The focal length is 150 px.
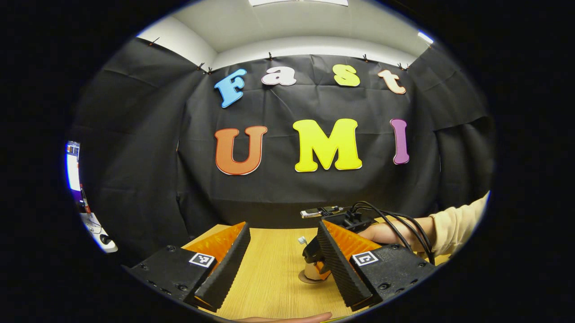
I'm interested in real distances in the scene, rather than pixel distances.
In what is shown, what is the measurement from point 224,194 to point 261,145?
0.33 m

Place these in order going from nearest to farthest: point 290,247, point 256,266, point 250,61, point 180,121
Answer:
1. point 256,266
2. point 290,247
3. point 180,121
4. point 250,61

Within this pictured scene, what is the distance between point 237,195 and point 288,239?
0.33 m

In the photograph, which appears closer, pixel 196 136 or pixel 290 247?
pixel 290 247

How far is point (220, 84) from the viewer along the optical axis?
28.99 inches

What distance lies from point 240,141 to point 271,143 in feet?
0.53

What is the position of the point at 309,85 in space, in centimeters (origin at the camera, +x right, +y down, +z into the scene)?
(14.3, -53.5, 71.9)

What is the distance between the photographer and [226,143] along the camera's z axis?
0.69 meters

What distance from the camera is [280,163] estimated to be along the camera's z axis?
67.4 centimetres

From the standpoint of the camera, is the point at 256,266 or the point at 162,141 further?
the point at 162,141

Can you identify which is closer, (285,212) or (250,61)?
(285,212)

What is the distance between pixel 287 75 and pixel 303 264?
1.06 meters

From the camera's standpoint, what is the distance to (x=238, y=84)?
731mm

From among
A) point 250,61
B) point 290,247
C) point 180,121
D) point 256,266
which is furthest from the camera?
point 250,61

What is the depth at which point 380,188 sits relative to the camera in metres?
0.63

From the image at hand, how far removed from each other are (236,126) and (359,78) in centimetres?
86.5

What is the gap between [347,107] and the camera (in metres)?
0.69

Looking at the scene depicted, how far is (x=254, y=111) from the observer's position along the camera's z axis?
2.342ft

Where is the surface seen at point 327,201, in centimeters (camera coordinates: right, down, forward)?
(20.3, 19.8, 64.4)

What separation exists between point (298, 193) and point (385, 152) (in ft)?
1.75

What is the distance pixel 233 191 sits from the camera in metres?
0.66

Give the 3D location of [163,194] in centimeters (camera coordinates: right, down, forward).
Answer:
(-57.9, 15.9, 48.8)

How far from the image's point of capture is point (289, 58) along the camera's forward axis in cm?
75.0
